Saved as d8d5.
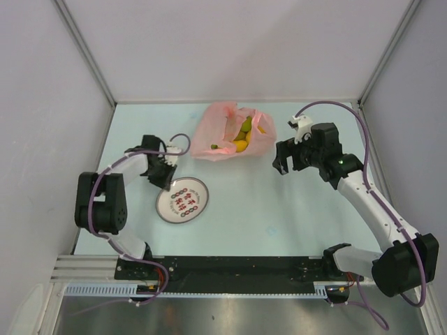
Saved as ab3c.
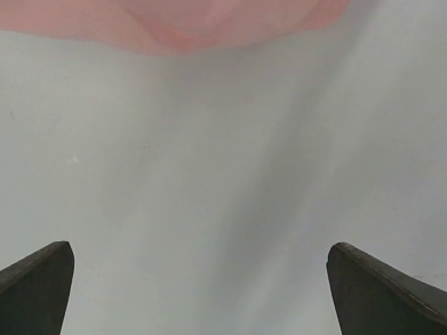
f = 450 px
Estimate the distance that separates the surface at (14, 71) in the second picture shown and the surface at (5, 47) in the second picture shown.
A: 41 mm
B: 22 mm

B

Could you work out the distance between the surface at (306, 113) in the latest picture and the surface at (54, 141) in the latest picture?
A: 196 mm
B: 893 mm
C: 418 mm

A

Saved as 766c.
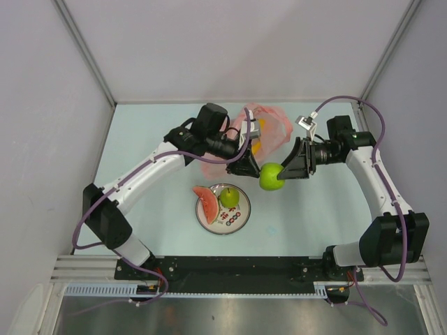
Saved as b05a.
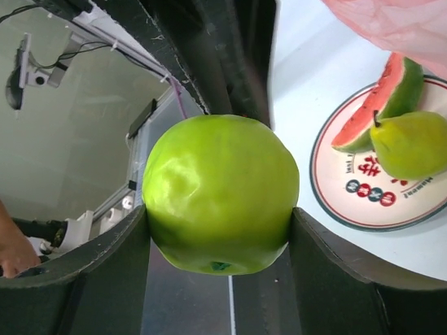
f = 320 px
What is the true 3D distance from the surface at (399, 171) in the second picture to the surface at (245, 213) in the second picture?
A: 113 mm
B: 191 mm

A

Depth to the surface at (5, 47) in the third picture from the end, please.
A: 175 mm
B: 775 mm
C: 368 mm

C

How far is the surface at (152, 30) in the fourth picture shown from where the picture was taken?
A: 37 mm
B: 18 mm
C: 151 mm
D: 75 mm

C

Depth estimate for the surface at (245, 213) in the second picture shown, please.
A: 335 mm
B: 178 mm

A

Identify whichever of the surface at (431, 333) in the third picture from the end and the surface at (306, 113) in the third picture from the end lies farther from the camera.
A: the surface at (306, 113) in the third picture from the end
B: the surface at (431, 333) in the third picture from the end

A

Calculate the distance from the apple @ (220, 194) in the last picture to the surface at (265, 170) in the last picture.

21 mm

